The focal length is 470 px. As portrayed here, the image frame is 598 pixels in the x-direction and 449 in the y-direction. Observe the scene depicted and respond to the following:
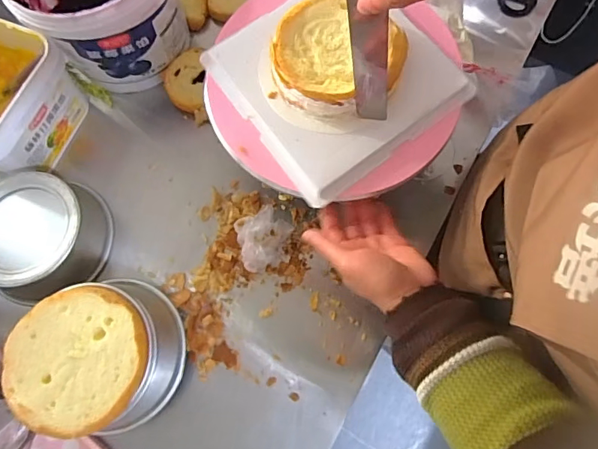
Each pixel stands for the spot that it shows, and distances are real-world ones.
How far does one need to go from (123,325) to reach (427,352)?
0.939ft

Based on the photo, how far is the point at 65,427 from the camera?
451mm

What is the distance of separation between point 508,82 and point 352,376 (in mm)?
418

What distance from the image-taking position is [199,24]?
67.9 centimetres

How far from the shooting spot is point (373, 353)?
574 millimetres

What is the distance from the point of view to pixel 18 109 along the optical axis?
0.53m

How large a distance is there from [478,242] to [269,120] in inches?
9.73

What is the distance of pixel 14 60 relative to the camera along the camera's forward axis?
0.61m

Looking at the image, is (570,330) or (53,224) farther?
(53,224)

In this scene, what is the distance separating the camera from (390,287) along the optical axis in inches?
16.61

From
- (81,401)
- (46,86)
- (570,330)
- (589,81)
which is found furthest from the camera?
(46,86)

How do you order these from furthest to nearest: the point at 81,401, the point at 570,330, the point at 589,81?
the point at 81,401 > the point at 589,81 > the point at 570,330

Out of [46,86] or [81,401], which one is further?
[46,86]

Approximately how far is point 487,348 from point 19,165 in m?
0.57

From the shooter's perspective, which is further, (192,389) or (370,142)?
(192,389)

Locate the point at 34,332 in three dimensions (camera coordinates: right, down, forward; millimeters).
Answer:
(-255, 101, 467)

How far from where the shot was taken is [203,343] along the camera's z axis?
0.58 metres

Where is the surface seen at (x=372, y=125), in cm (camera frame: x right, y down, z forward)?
(7.8, -10.7, 48.9)

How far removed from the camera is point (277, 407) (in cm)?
56.7

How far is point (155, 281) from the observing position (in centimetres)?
59.7

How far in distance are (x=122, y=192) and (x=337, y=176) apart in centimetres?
31.0

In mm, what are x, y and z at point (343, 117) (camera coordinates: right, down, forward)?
(48, -115, 490)

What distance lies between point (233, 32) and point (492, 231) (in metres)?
0.36
